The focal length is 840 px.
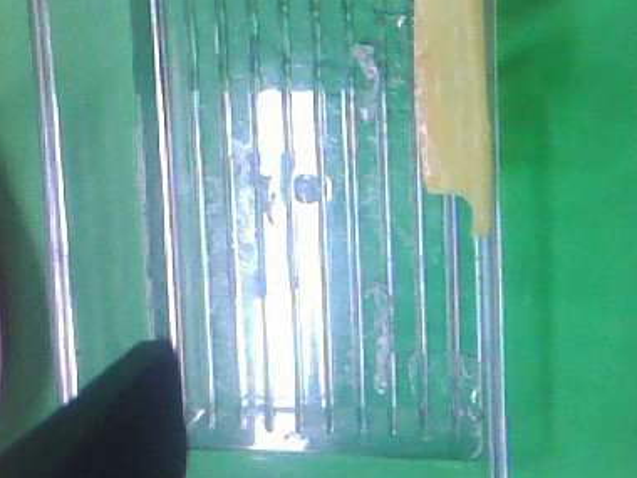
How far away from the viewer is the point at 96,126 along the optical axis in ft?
0.993

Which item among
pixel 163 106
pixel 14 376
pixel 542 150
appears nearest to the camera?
pixel 542 150

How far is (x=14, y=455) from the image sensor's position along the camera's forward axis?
0.301 feet

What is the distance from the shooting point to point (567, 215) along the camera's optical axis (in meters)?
0.276

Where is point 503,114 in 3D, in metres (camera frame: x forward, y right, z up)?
(0.274, 0.062, 0.041)

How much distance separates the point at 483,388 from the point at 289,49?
13.5 cm

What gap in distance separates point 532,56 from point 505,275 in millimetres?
75

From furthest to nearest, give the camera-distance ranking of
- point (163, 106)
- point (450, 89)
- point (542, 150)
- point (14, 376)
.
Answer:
point (14, 376) > point (163, 106) > point (542, 150) > point (450, 89)

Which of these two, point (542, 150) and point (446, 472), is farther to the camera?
point (446, 472)

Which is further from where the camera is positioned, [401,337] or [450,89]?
[401,337]

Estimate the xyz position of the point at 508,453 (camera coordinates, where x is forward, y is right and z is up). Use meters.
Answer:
(0.296, 0.067, -0.075)

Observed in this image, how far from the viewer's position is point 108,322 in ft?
1.035

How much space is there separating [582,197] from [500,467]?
0.323 ft

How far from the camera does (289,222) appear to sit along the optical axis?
296 millimetres

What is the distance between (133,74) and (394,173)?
0.320 ft

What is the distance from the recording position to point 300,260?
0.973 ft

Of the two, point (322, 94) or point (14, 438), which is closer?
point (322, 94)

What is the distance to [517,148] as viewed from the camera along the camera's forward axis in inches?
10.83

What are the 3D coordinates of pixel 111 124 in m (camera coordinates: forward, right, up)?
(0.302, -0.072, 0.040)

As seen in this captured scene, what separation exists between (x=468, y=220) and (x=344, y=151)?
49mm

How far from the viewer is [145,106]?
29.9 centimetres

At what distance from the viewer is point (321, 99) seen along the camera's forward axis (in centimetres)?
28.6

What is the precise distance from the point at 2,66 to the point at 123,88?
0.045 metres
